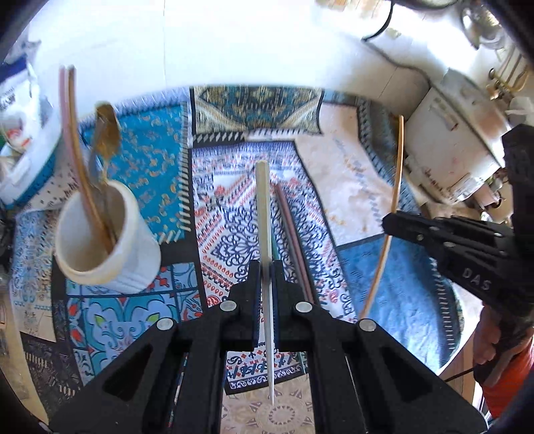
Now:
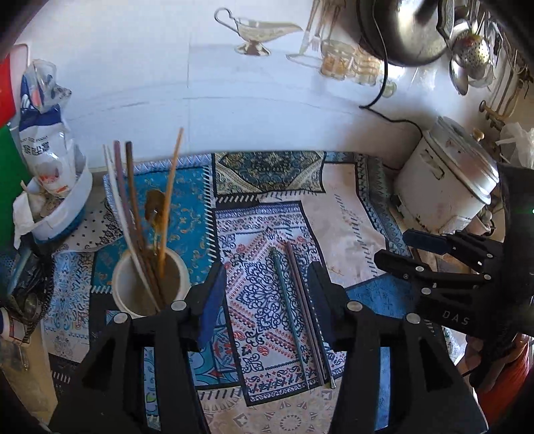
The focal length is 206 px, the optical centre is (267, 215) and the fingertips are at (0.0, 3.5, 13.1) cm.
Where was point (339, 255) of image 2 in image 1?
[341, 204]
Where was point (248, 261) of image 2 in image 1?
[227, 206]
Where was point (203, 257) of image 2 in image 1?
[173, 202]
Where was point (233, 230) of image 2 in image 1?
[211, 170]
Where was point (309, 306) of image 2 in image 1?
[305, 263]
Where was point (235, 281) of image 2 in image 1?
[211, 231]
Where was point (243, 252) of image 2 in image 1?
[221, 195]
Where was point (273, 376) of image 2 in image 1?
[259, 357]
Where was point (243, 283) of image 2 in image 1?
[220, 232]
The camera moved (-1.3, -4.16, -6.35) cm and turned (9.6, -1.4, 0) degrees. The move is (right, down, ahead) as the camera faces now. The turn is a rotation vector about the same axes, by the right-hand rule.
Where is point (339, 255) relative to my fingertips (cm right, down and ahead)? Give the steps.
Match in image 1: (341, 204)
Lens distortion: too large to triangulate
Depth ≈ 35.5 cm
Right of the camera ≈ 13.1 cm
Down from the camera ≈ 7.3 cm
Offset = (right, down, depth) − fingertips = (13.1, 7.3, 35.5) − (0.0, 3.5, 13.1) = (13.1, 3.8, 22.4) cm
Would closing now pinch that exact spot? no
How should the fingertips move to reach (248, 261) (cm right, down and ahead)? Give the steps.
Match in image 1: (227, 206)
Lens distortion: too large to triangulate
Depth ≈ 31.6 cm
Right of the camera ≈ -3.1 cm
Down from the camera ≈ 7.3 cm
Offset = (right, down, depth) − fingertips = (-3.1, 7.3, 31.6) − (0.0, 3.5, 13.1) = (-3.1, 3.8, 18.5) cm
Would closing now pinch that exact spot? no
